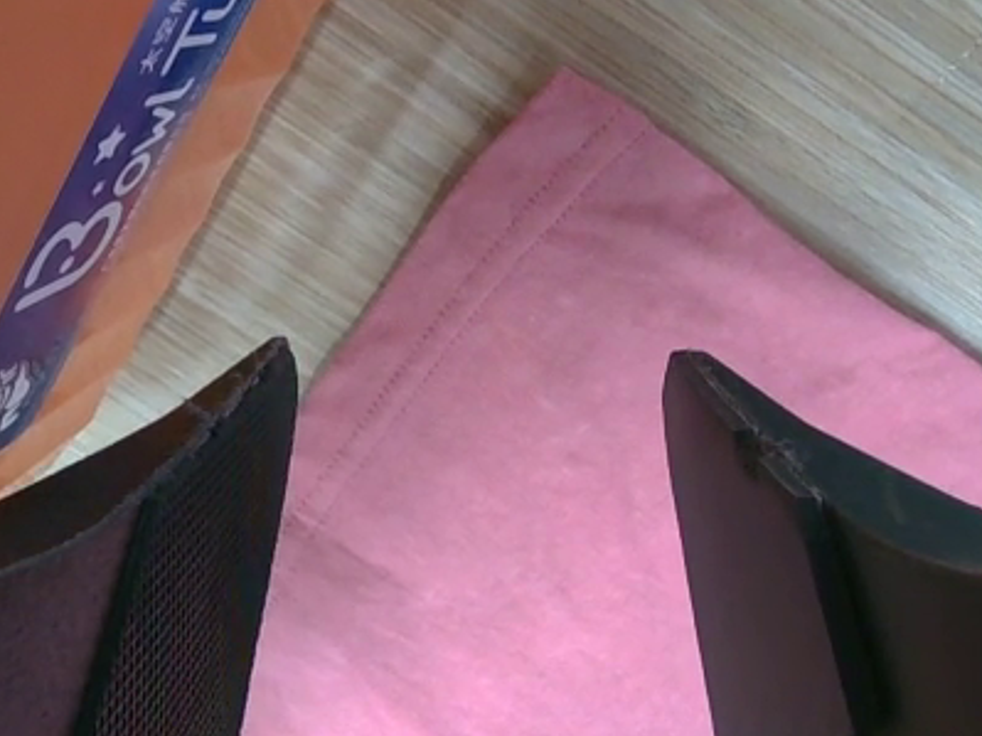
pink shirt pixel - column 532, row 594
